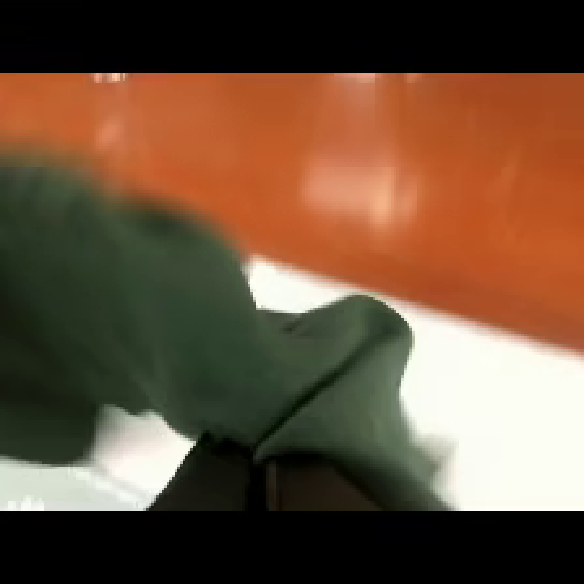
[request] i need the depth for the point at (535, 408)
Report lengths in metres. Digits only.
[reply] 0.715
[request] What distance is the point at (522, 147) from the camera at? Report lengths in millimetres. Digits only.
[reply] 663
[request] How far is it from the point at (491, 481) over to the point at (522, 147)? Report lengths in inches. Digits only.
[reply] 14.8
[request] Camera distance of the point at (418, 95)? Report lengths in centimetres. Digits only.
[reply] 69.5
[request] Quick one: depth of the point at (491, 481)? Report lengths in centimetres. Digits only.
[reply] 67.7
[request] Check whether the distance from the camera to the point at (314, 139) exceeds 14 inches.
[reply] Yes
